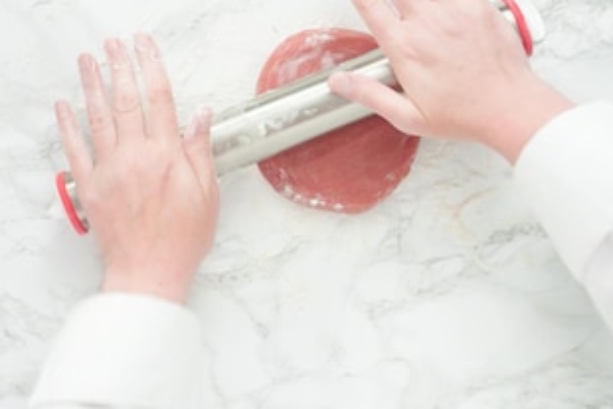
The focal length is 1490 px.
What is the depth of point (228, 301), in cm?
117.1
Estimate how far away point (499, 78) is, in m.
1.103
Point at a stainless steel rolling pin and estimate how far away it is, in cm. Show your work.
Pixel: (301, 111)
Edge pixels: (64, 210), (538, 16)
Apparent size = √((538 - 64)² + (210 - 16)²) = 512 px
Actual size ≈ 38.4 cm
Depth = focal length · actual size / apparent size = 1490 · 38.4 / 512 = 111.8 cm
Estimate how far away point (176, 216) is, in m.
1.121
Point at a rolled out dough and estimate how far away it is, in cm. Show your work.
Pixel: (339, 151)
Edge pixels: (303, 32), (356, 212)
Apparent size = √((356 - 303)² + (212 - 32)²) = 188 px
Actual size ≈ 14.6 cm
Depth = focal length · actual size / apparent size = 1490 · 14.6 / 188 = 115.7 cm
